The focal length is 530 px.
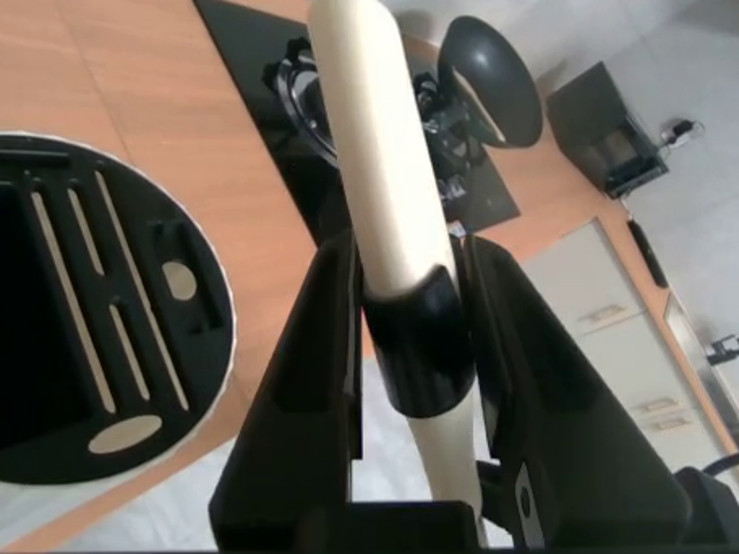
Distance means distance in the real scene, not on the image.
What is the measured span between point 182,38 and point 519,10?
0.93 meters

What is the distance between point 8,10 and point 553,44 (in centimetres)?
142.6

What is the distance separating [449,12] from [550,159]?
56.3 centimetres

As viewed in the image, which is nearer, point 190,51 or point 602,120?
point 190,51

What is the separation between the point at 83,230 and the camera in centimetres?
20.5

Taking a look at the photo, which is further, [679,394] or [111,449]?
[679,394]

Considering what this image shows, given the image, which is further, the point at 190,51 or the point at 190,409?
the point at 190,51

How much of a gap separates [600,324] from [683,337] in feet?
0.85

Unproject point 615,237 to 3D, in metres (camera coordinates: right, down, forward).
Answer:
(0.800, -0.131, 1.721)

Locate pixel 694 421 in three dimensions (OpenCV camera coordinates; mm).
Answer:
(1070, 479, 1725)

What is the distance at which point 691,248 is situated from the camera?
6.192 ft

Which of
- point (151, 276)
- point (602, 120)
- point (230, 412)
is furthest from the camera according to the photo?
point (602, 120)

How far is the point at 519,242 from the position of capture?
1074 mm

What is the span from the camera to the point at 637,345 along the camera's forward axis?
175.4 centimetres

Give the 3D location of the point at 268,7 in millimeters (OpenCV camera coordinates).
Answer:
(-157, -415, 810)

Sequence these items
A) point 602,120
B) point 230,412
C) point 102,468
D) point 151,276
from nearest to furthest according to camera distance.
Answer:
point 102,468 → point 151,276 → point 230,412 → point 602,120

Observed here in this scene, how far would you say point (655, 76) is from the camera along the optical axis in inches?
72.00

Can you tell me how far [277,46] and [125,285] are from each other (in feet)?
2.17

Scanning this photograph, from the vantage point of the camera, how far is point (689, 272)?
1.91 metres

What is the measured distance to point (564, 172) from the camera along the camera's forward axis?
5.147 feet

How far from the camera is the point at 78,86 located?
19.24 inches

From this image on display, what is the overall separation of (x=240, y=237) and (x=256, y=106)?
0.22 meters

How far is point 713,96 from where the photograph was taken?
69.38 inches
